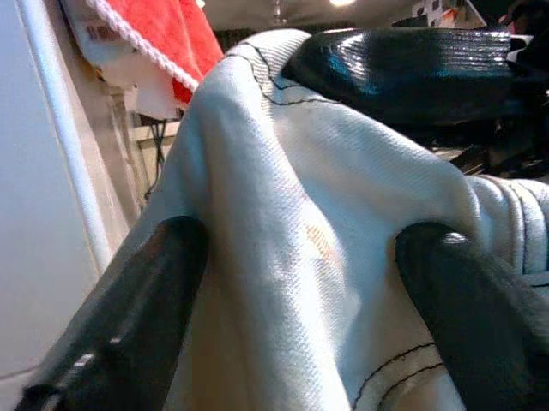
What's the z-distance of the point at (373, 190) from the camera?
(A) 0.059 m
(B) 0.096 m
B

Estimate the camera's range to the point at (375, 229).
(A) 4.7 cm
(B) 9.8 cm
B

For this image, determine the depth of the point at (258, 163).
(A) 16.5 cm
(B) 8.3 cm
B

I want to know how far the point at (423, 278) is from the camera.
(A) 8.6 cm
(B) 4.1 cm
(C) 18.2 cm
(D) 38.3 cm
A

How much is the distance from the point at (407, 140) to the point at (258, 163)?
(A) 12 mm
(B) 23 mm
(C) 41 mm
C

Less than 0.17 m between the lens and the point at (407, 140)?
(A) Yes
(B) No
A

